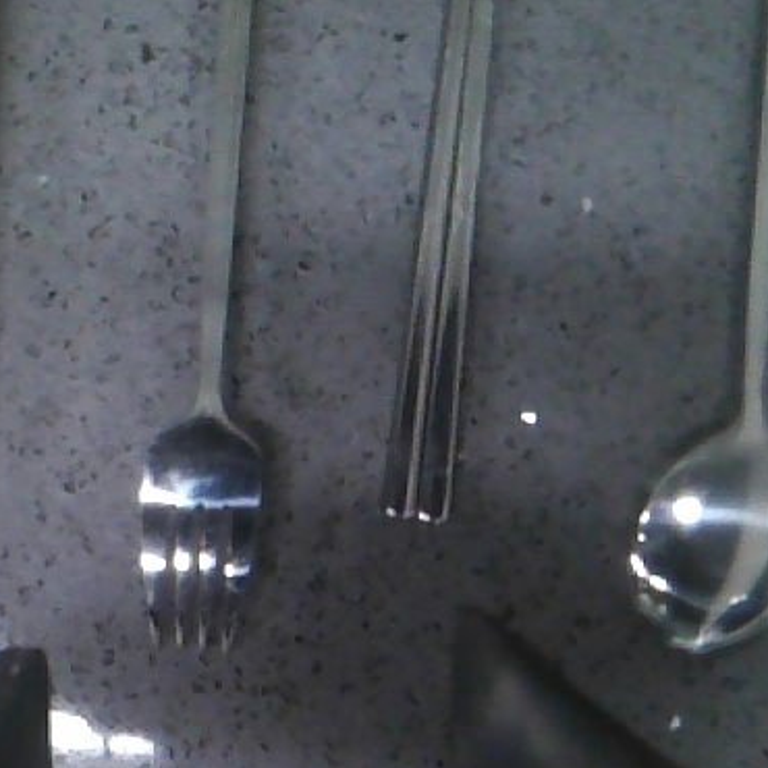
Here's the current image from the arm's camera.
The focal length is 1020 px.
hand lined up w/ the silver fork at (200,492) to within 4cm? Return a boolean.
True
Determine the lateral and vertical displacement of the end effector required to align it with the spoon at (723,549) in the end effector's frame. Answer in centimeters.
Move 10.0cm right and 2.9cm down.
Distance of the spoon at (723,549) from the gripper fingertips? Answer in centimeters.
That's about 14.4cm.
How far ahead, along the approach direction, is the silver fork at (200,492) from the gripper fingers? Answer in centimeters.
10.0cm forward.
